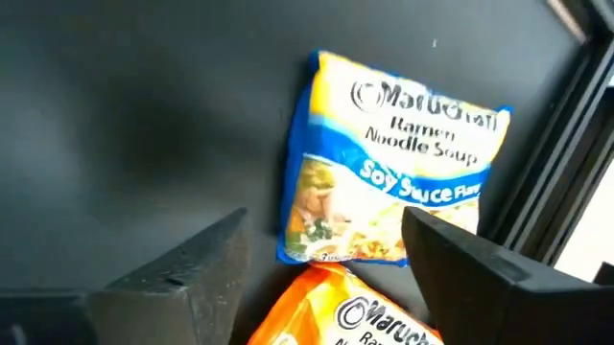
Question: From this vantage point, how far off is the blue-and-yellow packet at (389, 168)? [centimetres]
Answer: Estimated at 15.9 cm.

Question: From this vantage point, how far off is point (537, 126)? [centimetres]
Answer: Estimated at 24.2 cm.

Question: From this vantage point, how far off is point (533, 196)? [centimetres]
Answer: Estimated at 23.6 cm.

Question: From this vantage point, how far off is point (575, 281)? [centimetres]
Answer: Estimated at 6.2 cm.

Question: From this vantage point, how far off is point (61, 192)? [centimetres]
Answer: Estimated at 14.6 cm.

Question: From this vantage point, how far off is the black frame rail at (567, 144)? [centimetres]
Answer: Estimated at 24.1 cm.

Question: Point (100, 169) — depth? [centimetres]
Answer: Roughly 15.0 cm.

